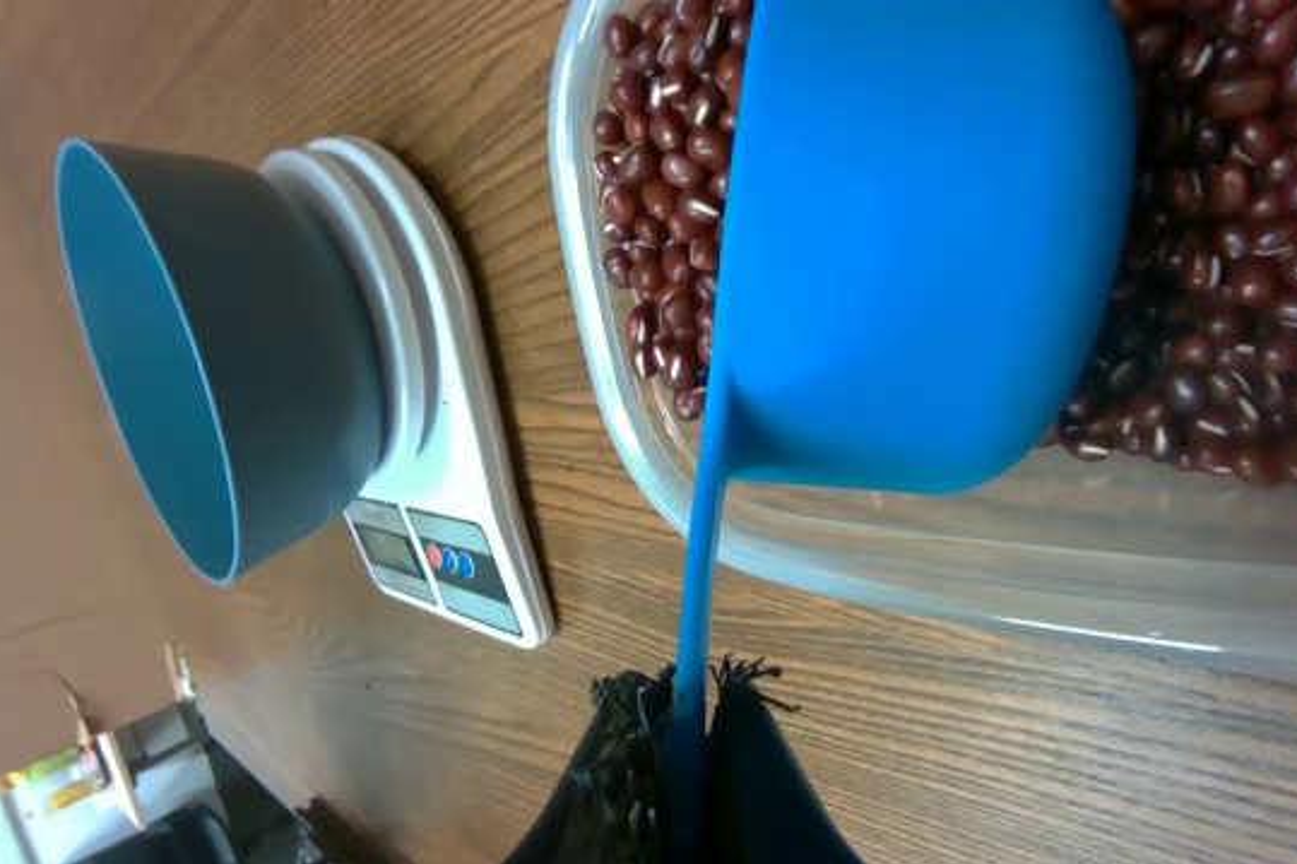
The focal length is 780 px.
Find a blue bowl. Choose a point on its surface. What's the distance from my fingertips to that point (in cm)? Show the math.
Where the fingertips would meet: pixel (703, 716), depth ~ 9.5 cm
Blue bowl: pixel (227, 333), depth ~ 23.6 cm
Forward = object depth - fingertip depth = 23.6 - 9.5 = 14.1 cm
Right of the fingertips ~ -14.6 cm
Down from the fingertips ~ -6.4 cm
Total distance = sqrt(forward**2 + right**2 + down**2) = sqrt(14.1**2 + (-14.6)**2 + (-6.4)**2) = 21.3 cm
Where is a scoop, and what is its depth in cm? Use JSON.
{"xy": [934, 148], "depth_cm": 9.6}
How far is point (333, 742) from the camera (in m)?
0.621
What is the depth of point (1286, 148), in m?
0.109
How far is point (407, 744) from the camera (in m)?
0.507
